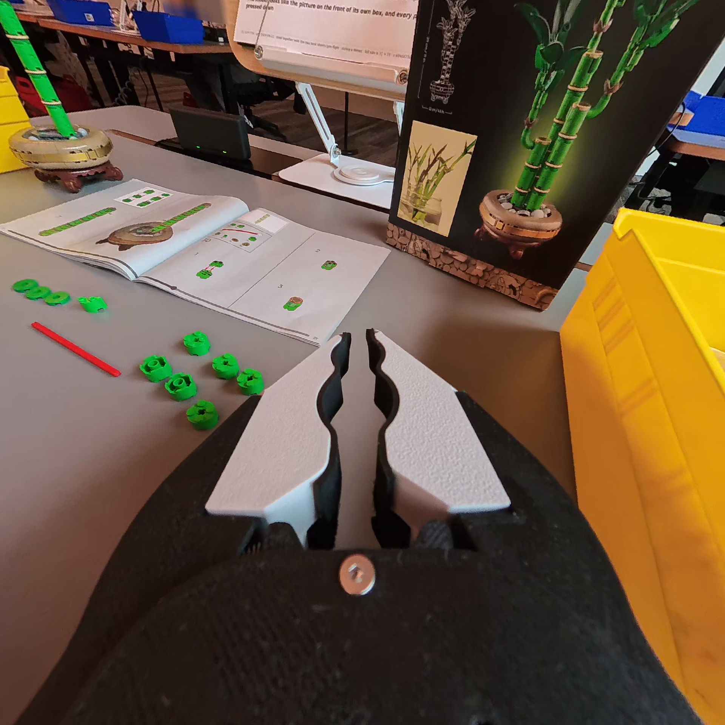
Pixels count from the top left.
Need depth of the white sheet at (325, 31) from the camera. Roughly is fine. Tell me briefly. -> Estimated at 34 cm.
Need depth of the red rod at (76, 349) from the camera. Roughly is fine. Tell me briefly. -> Estimated at 22 cm.
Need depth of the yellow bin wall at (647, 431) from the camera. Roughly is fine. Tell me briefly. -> Estimated at 13 cm.
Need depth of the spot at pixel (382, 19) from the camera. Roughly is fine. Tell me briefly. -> Estimated at 31 cm.
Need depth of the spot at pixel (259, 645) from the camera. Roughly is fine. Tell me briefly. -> Estimated at 4 cm.
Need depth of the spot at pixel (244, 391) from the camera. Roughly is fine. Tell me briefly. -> Estimated at 20 cm.
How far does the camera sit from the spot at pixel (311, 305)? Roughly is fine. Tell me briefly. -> Looks like 28 cm.
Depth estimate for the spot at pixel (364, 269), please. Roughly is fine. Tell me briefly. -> Roughly 32 cm from the viewpoint.
